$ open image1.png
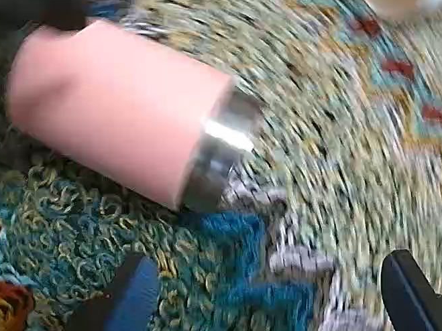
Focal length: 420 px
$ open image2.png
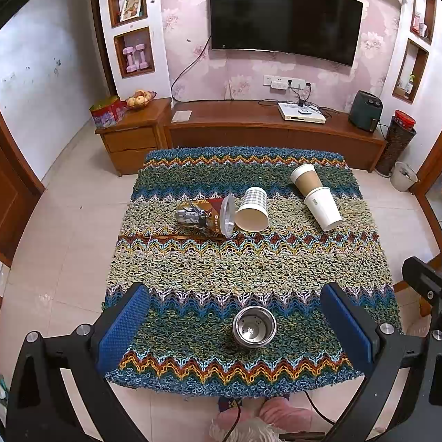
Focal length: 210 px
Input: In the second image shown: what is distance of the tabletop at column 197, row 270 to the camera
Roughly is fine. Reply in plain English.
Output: Close to 414 millimetres.
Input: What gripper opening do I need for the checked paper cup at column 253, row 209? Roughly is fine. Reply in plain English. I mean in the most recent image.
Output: roughly 66 millimetres
